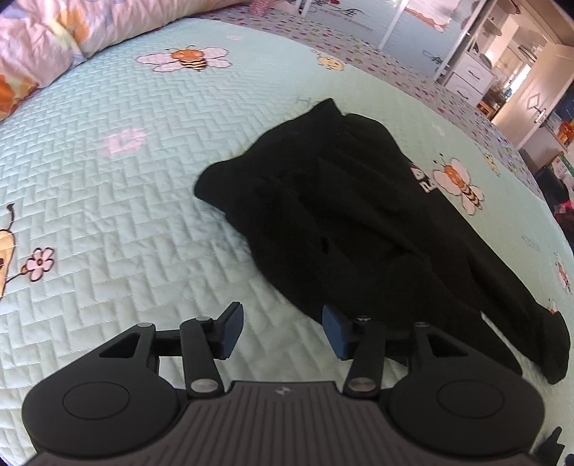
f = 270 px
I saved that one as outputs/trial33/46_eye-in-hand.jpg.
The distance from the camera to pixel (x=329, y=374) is 6.9 inches.
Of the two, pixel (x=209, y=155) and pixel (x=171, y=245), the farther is pixel (x=209, y=155).
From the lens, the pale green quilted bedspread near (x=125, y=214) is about 7.7 inches away.
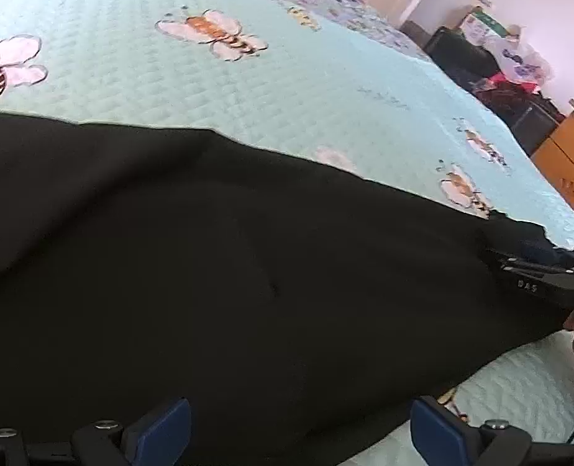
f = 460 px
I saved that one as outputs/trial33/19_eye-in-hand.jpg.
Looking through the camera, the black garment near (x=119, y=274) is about 8.3 inches away.
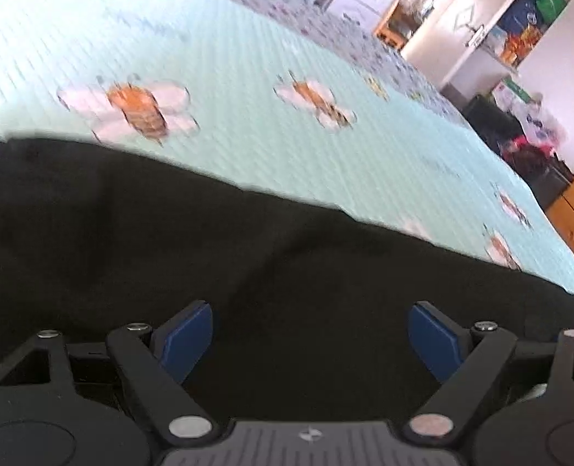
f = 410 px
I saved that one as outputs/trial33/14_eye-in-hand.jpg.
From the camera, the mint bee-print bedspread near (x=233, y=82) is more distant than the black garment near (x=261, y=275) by 8.9 inches.
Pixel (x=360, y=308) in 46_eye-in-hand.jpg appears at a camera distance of 6.9 inches.
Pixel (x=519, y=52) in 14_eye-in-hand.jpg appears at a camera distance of 91.5 inches.
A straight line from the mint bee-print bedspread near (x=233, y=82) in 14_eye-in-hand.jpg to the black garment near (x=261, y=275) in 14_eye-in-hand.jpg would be 12.5 inches long.
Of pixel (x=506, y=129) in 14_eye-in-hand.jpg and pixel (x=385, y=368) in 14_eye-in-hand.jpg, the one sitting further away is pixel (x=506, y=129) in 14_eye-in-hand.jpg.
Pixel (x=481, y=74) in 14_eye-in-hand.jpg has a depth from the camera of 99.1 inches.
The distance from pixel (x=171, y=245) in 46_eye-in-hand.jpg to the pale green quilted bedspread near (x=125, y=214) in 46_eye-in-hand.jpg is 2.0 inches.
